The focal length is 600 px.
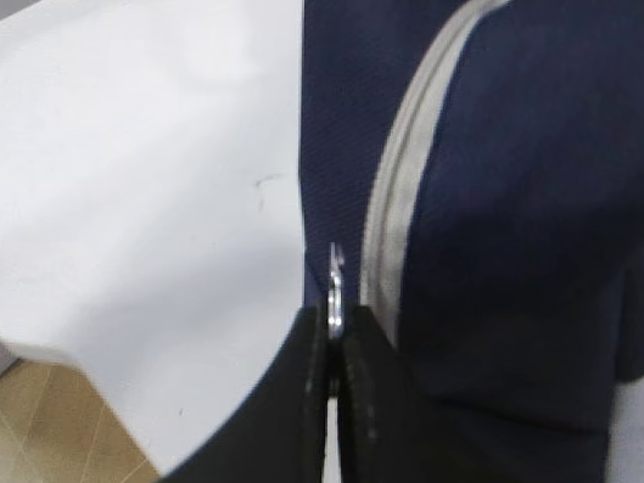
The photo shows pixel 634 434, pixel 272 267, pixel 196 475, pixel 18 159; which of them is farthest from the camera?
pixel 18 159

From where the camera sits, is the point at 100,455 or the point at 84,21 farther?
the point at 100,455

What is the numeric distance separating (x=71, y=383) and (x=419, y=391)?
3.880 ft

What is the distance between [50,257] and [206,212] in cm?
9.9

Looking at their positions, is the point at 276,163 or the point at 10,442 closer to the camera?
the point at 276,163

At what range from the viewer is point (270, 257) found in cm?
34.5

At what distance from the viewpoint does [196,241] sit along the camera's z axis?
1.192ft

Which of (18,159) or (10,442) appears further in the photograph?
(10,442)

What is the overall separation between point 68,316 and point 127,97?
0.207 meters

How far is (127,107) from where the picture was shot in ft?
1.539

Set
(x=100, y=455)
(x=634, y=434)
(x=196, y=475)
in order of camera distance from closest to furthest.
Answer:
(x=196, y=475) < (x=634, y=434) < (x=100, y=455)

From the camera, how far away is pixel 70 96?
0.495m

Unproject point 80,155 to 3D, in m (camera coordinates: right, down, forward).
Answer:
(-0.175, -0.063, 0.440)

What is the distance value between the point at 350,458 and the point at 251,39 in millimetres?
462

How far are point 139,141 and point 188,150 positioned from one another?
0.141 ft

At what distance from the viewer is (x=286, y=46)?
1.598 feet

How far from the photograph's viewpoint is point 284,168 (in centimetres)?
39.2

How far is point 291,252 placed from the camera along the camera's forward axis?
34.5 cm

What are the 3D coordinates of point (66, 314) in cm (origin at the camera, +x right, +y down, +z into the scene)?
(-14.4, 4.1, 34.5)

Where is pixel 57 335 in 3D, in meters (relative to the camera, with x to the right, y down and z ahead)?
(-0.145, 0.051, 0.337)

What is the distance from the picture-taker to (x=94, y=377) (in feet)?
1.035

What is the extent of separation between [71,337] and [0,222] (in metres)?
0.126

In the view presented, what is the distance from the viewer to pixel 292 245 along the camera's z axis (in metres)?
0.348
